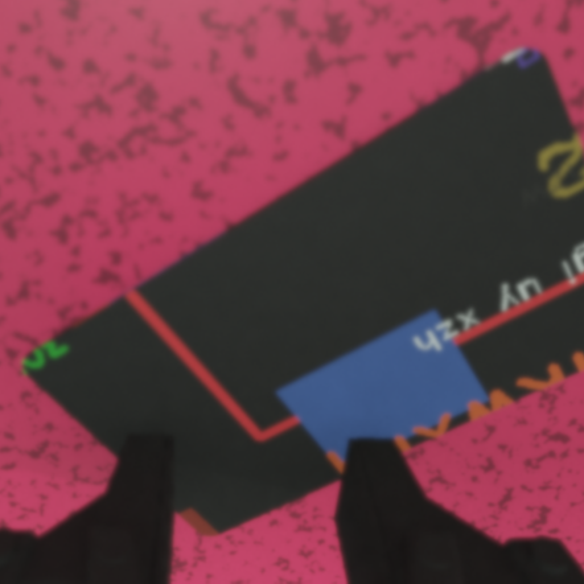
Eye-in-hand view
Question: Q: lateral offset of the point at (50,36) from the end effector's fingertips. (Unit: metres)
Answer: 0.027 m left

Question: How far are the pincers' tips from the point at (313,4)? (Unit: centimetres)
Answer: 7.5 cm

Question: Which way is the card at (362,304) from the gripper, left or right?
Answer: right

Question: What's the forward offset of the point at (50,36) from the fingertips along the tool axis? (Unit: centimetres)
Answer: 0.5 cm

